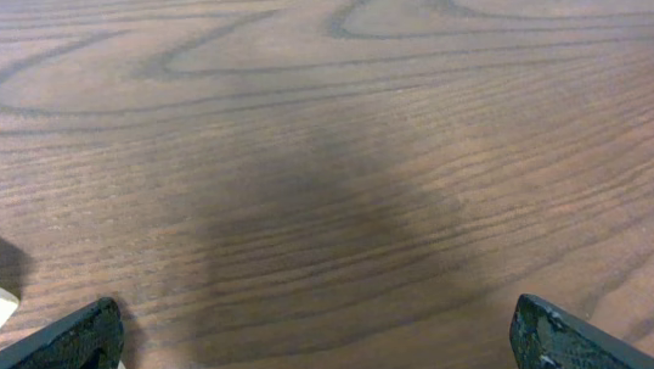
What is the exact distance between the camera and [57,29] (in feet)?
0.902

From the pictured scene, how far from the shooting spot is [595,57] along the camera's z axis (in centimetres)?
30.9

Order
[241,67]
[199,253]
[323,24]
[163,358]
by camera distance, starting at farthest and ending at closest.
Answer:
[323,24], [241,67], [199,253], [163,358]

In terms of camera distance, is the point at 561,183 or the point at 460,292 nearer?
the point at 460,292

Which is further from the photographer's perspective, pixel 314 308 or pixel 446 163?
pixel 446 163

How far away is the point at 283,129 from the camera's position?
0.249 metres

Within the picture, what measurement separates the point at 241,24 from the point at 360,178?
0.153 meters

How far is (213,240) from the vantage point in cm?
20.9

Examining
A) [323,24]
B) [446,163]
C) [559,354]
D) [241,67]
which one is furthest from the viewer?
[323,24]

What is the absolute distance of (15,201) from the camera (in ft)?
0.684

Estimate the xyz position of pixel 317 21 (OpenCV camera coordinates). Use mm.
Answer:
(-7, -124, 302)

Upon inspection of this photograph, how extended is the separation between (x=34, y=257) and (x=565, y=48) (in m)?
0.382

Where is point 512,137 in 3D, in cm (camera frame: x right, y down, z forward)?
(12.1, -3.1, 26.3)

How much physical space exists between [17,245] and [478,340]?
9.49 inches

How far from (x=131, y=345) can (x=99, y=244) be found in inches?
2.24

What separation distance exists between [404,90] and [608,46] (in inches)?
6.98

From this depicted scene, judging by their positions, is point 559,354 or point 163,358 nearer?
point 559,354

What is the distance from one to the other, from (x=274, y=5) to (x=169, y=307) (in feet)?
0.769

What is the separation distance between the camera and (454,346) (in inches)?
7.65

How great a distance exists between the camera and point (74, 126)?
236mm

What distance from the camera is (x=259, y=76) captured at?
269 mm

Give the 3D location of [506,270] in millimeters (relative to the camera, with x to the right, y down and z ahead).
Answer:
(97, 47, 216)

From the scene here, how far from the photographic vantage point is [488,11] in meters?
0.324
